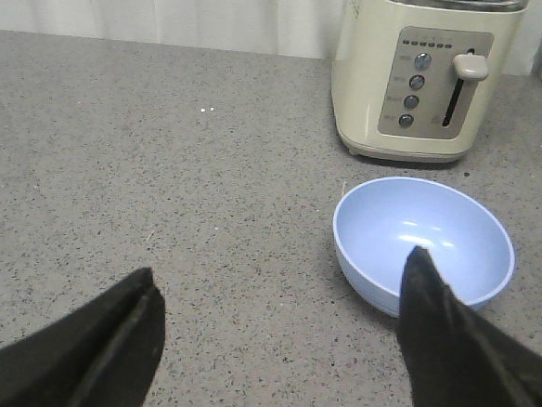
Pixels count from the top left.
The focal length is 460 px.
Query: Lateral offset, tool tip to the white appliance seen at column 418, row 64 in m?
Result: 0.119m to the right
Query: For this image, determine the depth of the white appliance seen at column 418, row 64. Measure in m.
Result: 0.416m
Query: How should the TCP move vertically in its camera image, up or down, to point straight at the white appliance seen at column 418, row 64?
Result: Up
